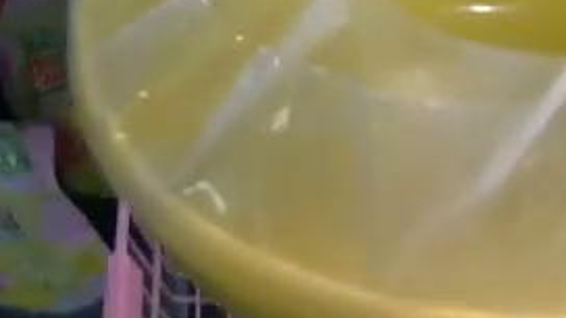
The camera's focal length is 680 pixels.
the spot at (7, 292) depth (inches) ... 24.3
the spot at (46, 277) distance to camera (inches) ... 23.5
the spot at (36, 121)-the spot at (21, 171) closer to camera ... spot at (21, 171)
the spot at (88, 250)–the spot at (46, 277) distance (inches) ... 2.0
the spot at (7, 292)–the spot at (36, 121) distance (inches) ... 5.8
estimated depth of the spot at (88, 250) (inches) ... 22.7
